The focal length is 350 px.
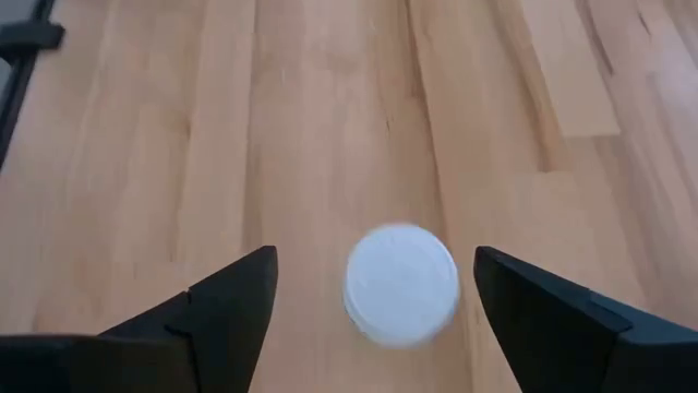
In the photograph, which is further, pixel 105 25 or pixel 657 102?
pixel 105 25

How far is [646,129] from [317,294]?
260mm

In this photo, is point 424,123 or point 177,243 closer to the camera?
point 177,243

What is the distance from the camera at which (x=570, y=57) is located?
27.9 cm

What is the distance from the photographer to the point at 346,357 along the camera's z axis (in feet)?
0.698

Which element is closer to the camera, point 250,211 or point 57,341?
point 57,341

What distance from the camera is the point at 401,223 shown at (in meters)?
0.240

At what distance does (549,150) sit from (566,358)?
219 millimetres

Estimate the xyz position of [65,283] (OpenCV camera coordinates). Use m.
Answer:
(-0.191, 0.058, 0.240)

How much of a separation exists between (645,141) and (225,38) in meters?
0.337

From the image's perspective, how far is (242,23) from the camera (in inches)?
12.35

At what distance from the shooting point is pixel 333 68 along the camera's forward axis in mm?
290

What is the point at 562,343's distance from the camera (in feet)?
0.232

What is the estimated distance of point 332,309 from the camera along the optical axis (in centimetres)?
22.3

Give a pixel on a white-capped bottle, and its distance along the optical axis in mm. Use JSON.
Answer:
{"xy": [400, 285], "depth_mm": 134}

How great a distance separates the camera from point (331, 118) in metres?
0.273

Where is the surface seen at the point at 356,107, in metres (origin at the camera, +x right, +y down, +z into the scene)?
(0.008, -0.070, 0.275)

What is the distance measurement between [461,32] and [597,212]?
6.86 inches
